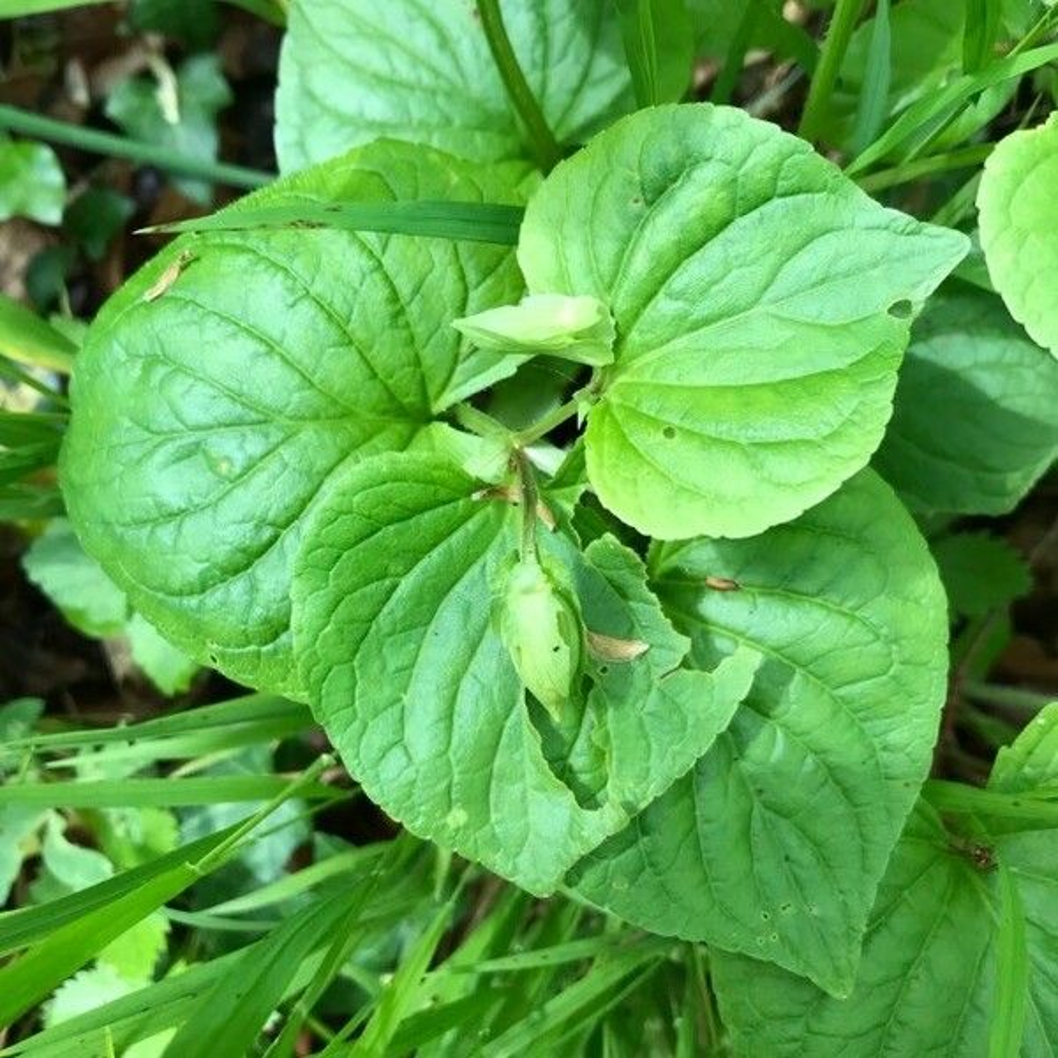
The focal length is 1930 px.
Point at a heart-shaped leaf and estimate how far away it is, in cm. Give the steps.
Pixel: (268, 392)
Edge pixels: (126, 588), (448, 159)
Apparent size = √((448 − 126)² + (588 − 159)²) = 536 px
True size ≈ 6.0 cm
Distance from the camera = focal length × true size ÷ apparent size = 1930 × 6.0 ÷ 536 = 21.6 cm
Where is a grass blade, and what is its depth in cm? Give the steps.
Pixel: (369, 219)
Edge pixels: (143, 230), (521, 219)
Apparent size = √((521 − 143)² + (230 − 219)²) = 378 px
True size ≈ 4.0 cm
Distance from the camera = focal length × true size ÷ apparent size = 1930 × 4.0 ÷ 378 = 20.4 cm
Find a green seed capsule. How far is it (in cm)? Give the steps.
Pixel: (542, 633)
Edge pixels: (524, 559), (558, 718)
Apparent size = √((558 − 524)² + (718 − 559)²) = 163 px
True size ≈ 1.6 cm
Distance from the camera = focal length × true size ÷ apparent size = 1930 × 1.6 ÷ 163 = 18.9 cm
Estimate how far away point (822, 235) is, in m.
0.20
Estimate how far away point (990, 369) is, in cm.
24.1
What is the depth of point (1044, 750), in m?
0.22
